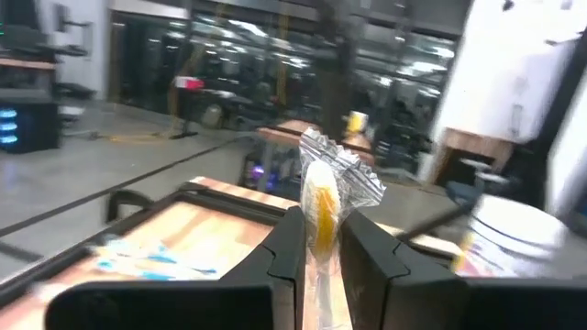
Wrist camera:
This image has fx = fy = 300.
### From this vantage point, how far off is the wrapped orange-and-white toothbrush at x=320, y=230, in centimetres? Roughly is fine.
~10 centimetres

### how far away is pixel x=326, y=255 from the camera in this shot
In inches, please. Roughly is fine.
~4 inches

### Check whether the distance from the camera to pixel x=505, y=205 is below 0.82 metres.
yes

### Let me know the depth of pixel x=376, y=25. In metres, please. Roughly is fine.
~4.61 metres

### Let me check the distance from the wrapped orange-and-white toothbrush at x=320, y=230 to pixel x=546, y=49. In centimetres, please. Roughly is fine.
~539 centimetres

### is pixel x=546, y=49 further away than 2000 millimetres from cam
yes

